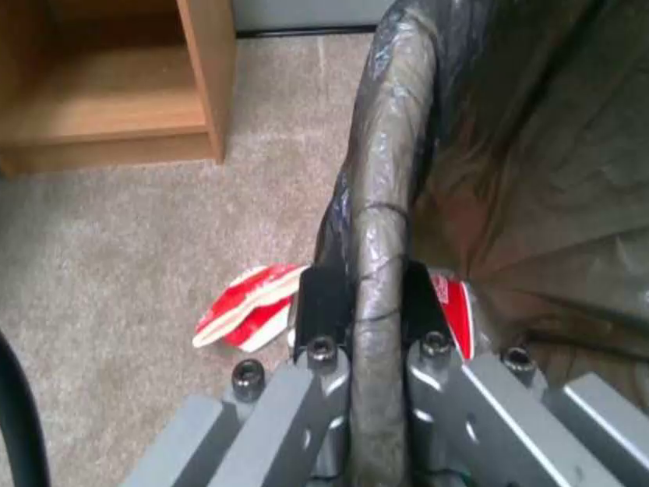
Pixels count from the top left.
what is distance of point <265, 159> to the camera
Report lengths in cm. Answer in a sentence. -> The camera is separated from point <265, 159> by 70.8 cm.
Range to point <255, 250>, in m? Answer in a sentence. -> The distance from the camera to point <255, 250> is 0.623 m.
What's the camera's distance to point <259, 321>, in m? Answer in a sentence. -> The estimated depth of point <259, 321> from the camera is 0.541 m.
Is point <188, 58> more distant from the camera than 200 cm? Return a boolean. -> false
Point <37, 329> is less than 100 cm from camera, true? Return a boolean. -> true
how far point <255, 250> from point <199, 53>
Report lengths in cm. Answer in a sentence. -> The 3D distance between point <255, 250> and point <199, 53> comes to 24.6 cm.
